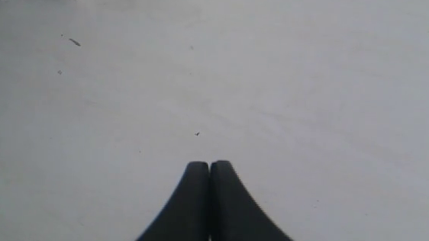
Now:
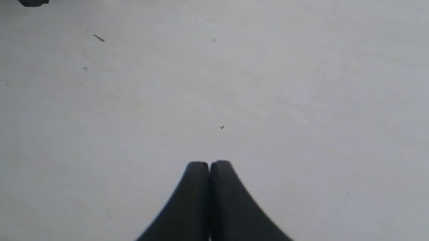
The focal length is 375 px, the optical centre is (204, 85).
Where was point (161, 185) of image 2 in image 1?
[134, 192]
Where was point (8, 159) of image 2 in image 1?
out of view
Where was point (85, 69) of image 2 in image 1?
[58, 73]
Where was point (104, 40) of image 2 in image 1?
[79, 44]
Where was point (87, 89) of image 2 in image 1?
[60, 94]
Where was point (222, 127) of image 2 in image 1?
[197, 134]
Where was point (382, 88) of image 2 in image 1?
[353, 98]
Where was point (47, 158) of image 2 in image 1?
[16, 164]
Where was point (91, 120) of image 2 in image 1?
[63, 126]
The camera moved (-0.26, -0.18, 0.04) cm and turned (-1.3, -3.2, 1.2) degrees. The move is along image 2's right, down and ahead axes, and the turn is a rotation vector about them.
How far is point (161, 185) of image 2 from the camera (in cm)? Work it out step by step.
Match in image 1: (134, 192)
Lens distortion: small
Without the rotation = (134, 192) rotated by (1.3, 3.2, -1.2) degrees = (158, 183)
Shift in x = 158 - 161 = -3 px, too small to triangulate
Depth by eye ≈ 33.3 cm
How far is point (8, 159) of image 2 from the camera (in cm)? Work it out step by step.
Match in image 1: out of view, so can't triangulate
Depth by eye ≈ 37.4 cm
